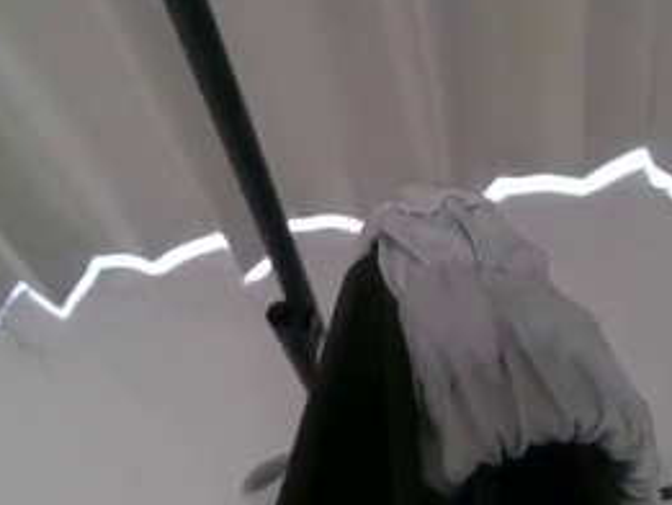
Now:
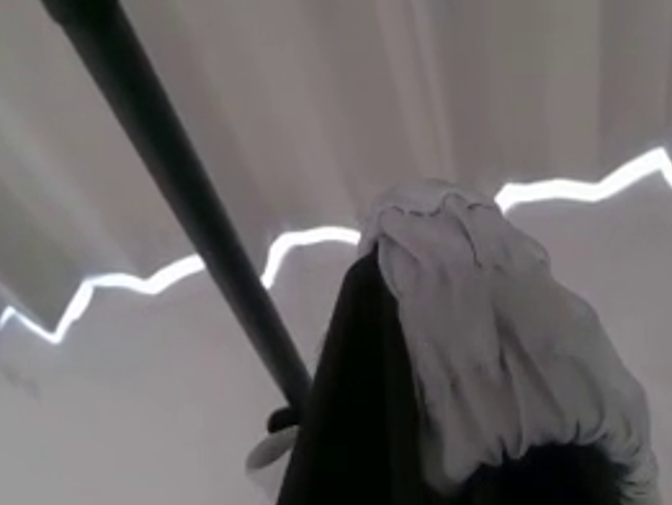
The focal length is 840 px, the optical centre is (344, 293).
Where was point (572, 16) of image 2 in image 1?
[560, 16]
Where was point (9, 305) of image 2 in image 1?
[21, 279]
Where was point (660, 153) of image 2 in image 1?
[642, 152]
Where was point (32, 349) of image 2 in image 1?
[42, 322]
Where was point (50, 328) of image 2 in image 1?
[59, 304]
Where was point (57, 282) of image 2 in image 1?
[68, 259]
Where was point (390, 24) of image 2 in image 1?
[391, 16]
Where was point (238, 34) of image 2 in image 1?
[251, 19]
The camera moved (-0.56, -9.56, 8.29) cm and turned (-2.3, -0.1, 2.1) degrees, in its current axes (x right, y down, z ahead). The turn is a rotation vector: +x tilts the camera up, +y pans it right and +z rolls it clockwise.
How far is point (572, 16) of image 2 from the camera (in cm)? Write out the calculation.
Same point in image 1: (560, 16)
Lens distortion: small
Without the rotation = (560, 16) rotated by (2.3, 0.1, -2.1) degrees = (554, -30)
Disparity in y = -30 - 16 = -46 px
Pixels from centre = -30 - 293 = -323 px
Depth = (focal length * move down - pixels from centre * move ahead) / disparity = (840 * (-9.56) - (-323) * 8.29) / (-46) = (-8030.4 - (-2677.67)) / (-46) = -5352.73 / (-46) = 116.4 cm
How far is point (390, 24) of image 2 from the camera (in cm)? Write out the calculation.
Same point in image 1: (391, 16)
Lens distortion: small
Without the rotation = (391, 16) rotated by (2.3, 0.1, -2.1) degrees = (382, -24)
Disparity in y = -24 - 24 = -48 px
Pixels from centre = -24 - 293 = -317 px
Depth = (focal length * move down - pixels from centre * move ahead) / disparity = (840 * (-9.56) - (-317) * 8.29) / (-48) = (-8030.4 - (-2627.93)) / (-48) = -5402.47 / (-48) = 112.6 cm
